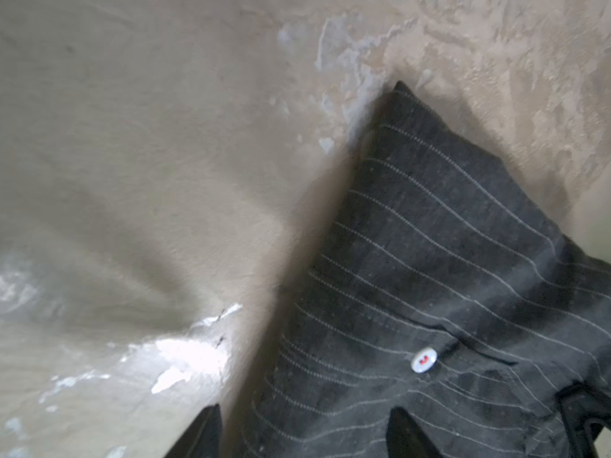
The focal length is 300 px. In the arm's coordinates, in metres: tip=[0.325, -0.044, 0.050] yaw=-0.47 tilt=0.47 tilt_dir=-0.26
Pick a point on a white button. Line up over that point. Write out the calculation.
White button: pixel (425, 358)
Where the gripper would land: (278, 382)
Offset right in the picture ~ 0.059 m
Offset up in the picture ~ -0.001 m
Picture right, in the arm's axes = (cos(yaw), sin(yaw)) = (cos(-0.47), sin(-0.47)) = (0.892, -0.453)
Picture up, in the arm's axes = (-sin(yaw), cos(yaw)) = (0.453, 0.892)
Move = offset right * picture right + offset up * picture up = 0.059 * (0.892, -0.453) + (-0.001) * (0.453, 0.892) = (0.052, -0.028) m
New position = tip + move = (0.325, -0.044) + (0.052, -0.028) = (0.377, -0.072) m
Length of the move = sqrt(0.052**2 + (-0.028)**2) = 0.059 m
Lined up before moving (within 0.02 m)? 0.059 >= 0.02, so no
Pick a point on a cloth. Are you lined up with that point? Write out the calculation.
Cloth: pixel (446, 266)
Where the gripper would land: (278, 382)
Offset right in the picture ~ 0.065 m
Offset up in the picture ~ 0.035 m
Picture right, in the arm's axes = (cos(yaw), sin(yaw)) = (cos(-0.47), sin(-0.47)) = (0.892, -0.453)
Picture up, in the arm's axes = (-sin(yaw), cos(yaw)) = (0.453, 0.892)
Move = offset right * picture right + offset up * picture up = 0.065 * (0.892, -0.453) + 0.035 * (0.453, 0.892) = (0.074, 0.002) m
New position = tip + move = (0.325, -0.044) + (0.074, 0.002) = (0.399, -0.042) m
Length of the move = sqrt(0.074**2 + 0.002**2) = 0.074 m
Lined up (within 0.02 m)? 0.074 >= 0.02, so no
